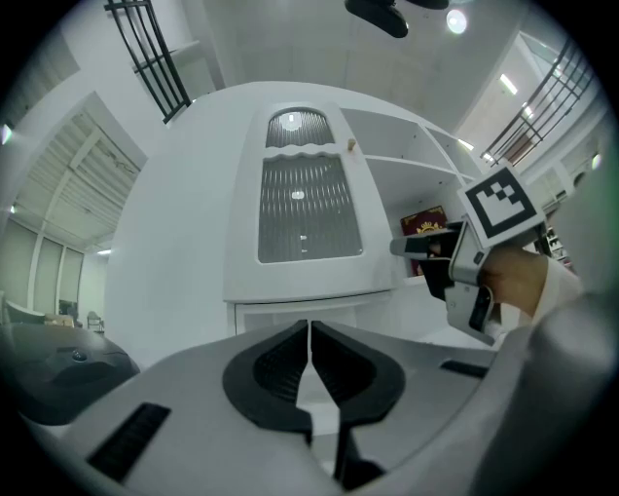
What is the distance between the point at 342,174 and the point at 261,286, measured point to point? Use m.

Best guess: 0.27 m.

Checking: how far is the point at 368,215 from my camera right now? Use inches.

Depth: 10 in.

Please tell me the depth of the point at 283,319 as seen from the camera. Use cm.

Estimated at 43 cm.

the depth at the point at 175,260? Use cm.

The depth is 48 cm.

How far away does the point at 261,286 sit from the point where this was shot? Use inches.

I'd say 9 in.

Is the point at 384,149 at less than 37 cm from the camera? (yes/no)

no

